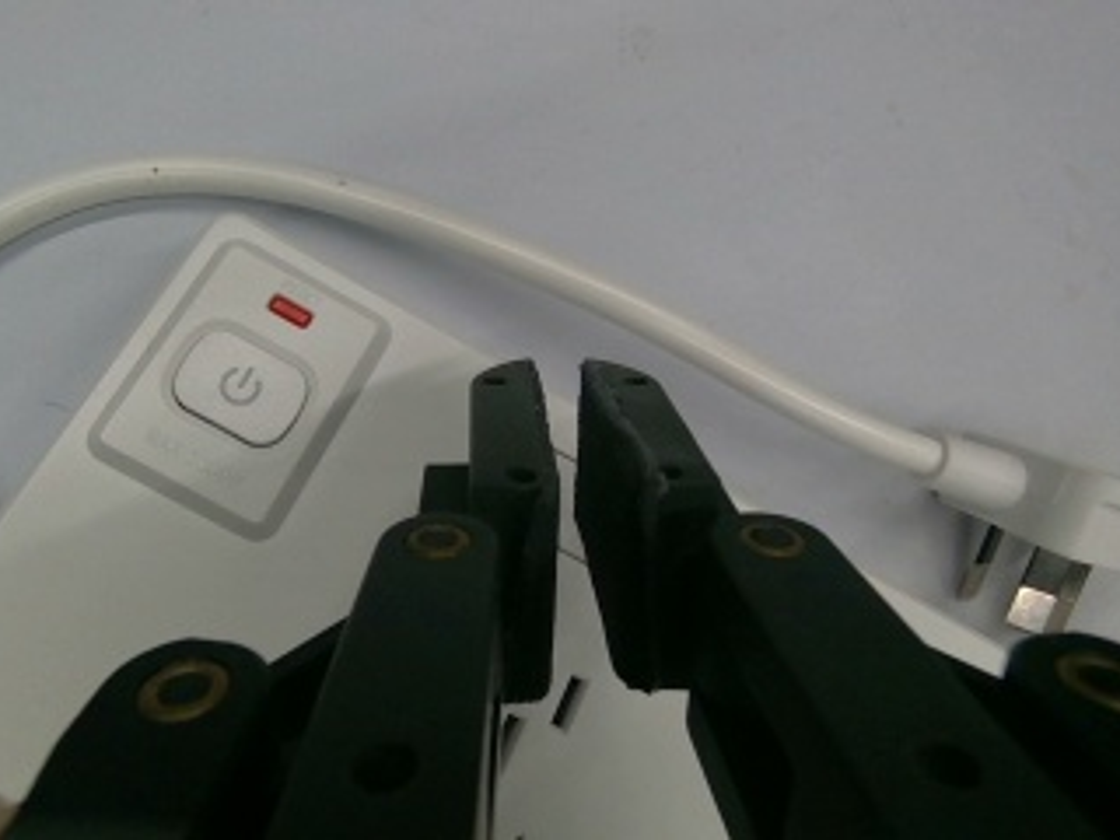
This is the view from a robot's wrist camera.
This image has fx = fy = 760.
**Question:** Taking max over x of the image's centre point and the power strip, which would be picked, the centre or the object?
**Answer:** The centre.

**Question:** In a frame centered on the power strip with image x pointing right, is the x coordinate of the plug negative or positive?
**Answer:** Positive.

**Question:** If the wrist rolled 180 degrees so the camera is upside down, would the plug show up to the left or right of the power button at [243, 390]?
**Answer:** Left.

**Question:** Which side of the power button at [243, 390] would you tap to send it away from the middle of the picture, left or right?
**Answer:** Right.

